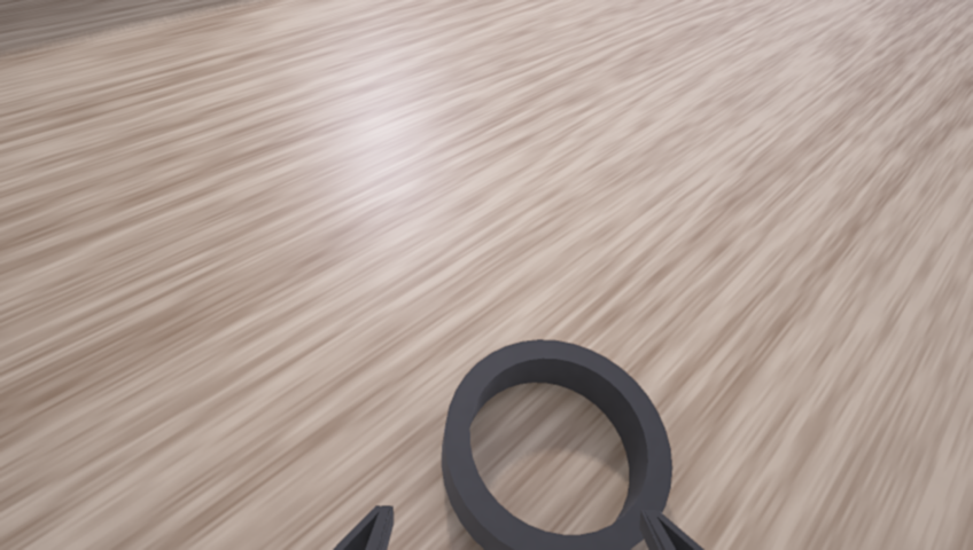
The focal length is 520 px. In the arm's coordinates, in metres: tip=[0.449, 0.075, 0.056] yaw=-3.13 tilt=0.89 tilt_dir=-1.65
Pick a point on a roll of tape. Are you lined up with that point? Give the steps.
Roll of tape: at (589, 384)
Where the gripper would land, going straight down: below the picture
Offset right in the picture: about 0.049 m
Offset up in the picture: about 0.081 m
Picture right, in the arm's axes = (cos(yaw), sin(yaw)) = (cos(-3.13), sin(-3.13)) = (-1.000, -0.012)
Picture up, in the arm's axes = (-sin(yaw), cos(yaw)) = (0.012, -1.000)
Move = offset right * picture right + offset up * picture up = 0.049 * (-1.000, -0.012) + 0.081 * (0.012, -1.000) = (-0.048, -0.082) m
New position = tip + move = (0.449, 0.075) + (-0.048, -0.082) = (0.401, -0.007) m
Length of the move = sqrt((-0.048)^2 + (-0.082)^2) = 0.095 m
Lined up (within 0.02 m)? 0.095 >= 0.02, so no
